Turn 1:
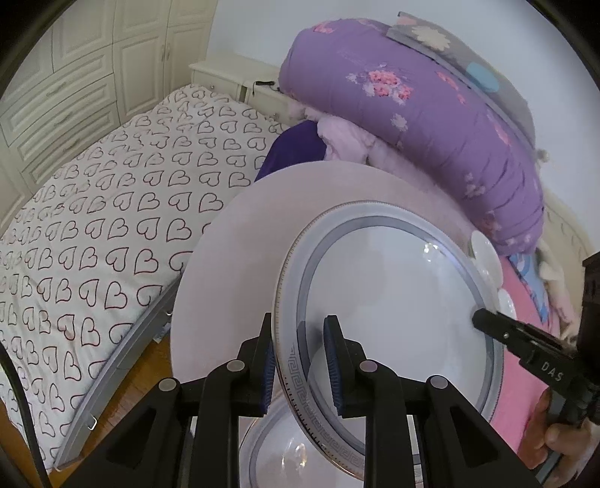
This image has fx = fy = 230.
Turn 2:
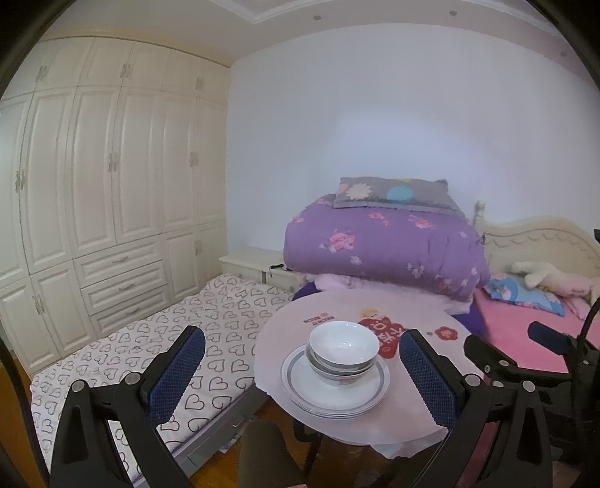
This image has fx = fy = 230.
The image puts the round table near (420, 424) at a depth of 30.2 centimeters.
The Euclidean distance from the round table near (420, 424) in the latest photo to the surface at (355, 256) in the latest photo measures 68.0 centimeters.
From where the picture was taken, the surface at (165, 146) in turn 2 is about 143.1 centimeters away.
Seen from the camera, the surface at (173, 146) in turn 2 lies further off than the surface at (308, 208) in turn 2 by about 38.1 centimeters.
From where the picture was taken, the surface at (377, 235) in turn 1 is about 16.7 centimeters away.
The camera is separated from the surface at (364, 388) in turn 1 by 7.0 centimeters.
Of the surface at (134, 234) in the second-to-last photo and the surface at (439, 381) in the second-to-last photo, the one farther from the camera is the surface at (134, 234) in the second-to-last photo.
